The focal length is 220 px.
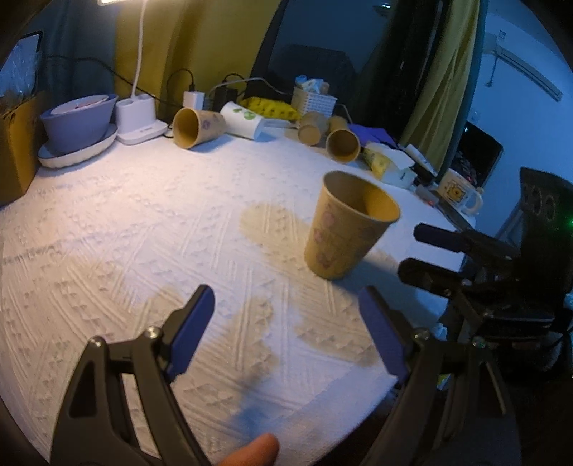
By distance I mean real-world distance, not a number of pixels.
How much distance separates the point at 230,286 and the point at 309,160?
12.39 inches

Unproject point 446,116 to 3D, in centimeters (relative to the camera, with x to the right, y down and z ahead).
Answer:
(87.6, -62.5, 82.2)

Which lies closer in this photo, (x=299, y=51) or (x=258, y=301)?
(x=258, y=301)

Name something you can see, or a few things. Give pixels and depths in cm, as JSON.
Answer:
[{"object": "mug", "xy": [458, 192], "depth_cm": 42.1}]

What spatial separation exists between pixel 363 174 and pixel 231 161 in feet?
0.876

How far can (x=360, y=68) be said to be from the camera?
79.7cm

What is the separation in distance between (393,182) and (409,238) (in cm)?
17.7

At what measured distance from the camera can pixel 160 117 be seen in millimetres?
378

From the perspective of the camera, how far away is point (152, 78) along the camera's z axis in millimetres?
300

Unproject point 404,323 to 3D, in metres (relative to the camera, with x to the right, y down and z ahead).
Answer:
(0.052, 0.040, 0.079)

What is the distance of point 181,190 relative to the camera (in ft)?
0.798

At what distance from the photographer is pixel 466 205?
0.445 meters

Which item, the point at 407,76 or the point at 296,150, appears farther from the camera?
the point at 407,76

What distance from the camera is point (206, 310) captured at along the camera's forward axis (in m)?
0.101

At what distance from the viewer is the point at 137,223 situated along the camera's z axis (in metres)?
0.185

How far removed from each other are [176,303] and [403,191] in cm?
46.6

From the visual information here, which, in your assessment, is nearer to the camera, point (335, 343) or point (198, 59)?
point (335, 343)

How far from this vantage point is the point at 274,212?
26.0cm
